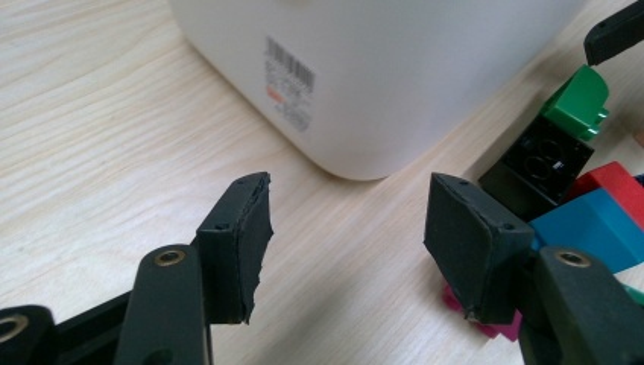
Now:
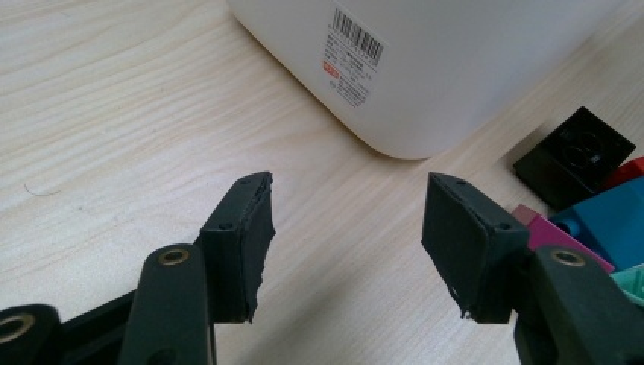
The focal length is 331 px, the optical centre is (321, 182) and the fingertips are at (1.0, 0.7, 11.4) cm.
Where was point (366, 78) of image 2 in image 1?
[305, 104]
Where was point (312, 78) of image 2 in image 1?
[261, 101]
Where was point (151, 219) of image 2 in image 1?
[96, 257]
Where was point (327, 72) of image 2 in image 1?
[271, 97]
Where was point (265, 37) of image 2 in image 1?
[215, 60]
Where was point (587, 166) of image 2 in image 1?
[549, 176]
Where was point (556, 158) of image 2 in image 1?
[517, 172]
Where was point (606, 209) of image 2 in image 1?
[566, 222]
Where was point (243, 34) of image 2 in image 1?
[197, 57]
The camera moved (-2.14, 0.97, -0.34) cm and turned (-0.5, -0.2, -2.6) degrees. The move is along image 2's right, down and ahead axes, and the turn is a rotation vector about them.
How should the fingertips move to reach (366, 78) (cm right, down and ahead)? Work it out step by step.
In image 1: (305, 104)
Lens distortion: small
With the camera's turn undone = (305, 104) rotated by (0.5, 0.2, 2.6) degrees = (310, 100)
Shift in x = 310 - 366 = -56 px
Pixels from centre = 310 - 321 = -11 px
Depth = (focal length * move right - pixels from centre * move ahead) / shift = (331 * (-2.14) - (-11) * (-0.34)) / (-56) = (-708.34 - 3.74) / (-56) = -712.08 / (-56) = 12.7 cm
Right of the camera = (x - centre x) * depth / focal length = (366 - 321) * 12.7 / 331 = 1.7 cm
Down from the camera = (y - centre y) * depth / focal length = (78 - 182) * 12.7 / 331 = -4.0 cm
From the fingertips = (right, down, depth) - fingertips = (1.7, -4.0, 12.7) - (1.0, 0.7, 11.4) = (0.7, -4.7, 1.3) cm
Between the fingers? no
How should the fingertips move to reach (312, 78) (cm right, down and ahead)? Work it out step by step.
In image 1: (261, 101)
Lens distortion: small
With the camera's turn undone = (261, 101) rotated by (0.5, 0.2, 2.6) degrees = (266, 95)
Shift in x = 266 - 312 = -46 px
Pixels from centre = 266 - 321 = -55 px
Depth = (focal length * move right - pixels from centre * move ahead) / shift = (331 * (-2.14) - (-55) * (-0.34)) / (-46) = (-708.34 - 18.7) / (-46) = -727.04 / (-46) = 15.8 cm
Right of the camera = (x - centre x) * depth / focal length = (312 - 321) * 15.8 / 331 = -0.4 cm
Down from the camera = (y - centre y) * depth / focal length = (78 - 182) * 15.8 / 331 = -5.0 cm
From the fingertips = (right, down, depth) - fingertips = (-0.4, -5.0, 15.8) - (1.0, 0.7, 11.4) = (-1.4, -5.7, 4.4) cm
Between the fingers? no
